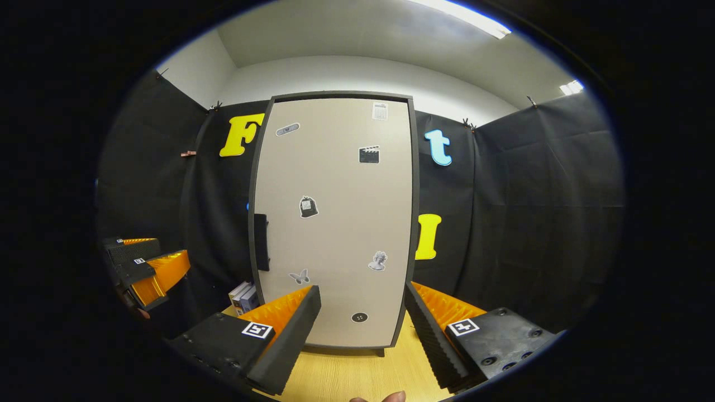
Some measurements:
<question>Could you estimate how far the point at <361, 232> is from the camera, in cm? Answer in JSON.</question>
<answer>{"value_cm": 32.0}</answer>
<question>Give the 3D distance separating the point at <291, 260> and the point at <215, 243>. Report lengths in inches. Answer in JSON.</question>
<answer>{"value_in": 30.2}</answer>
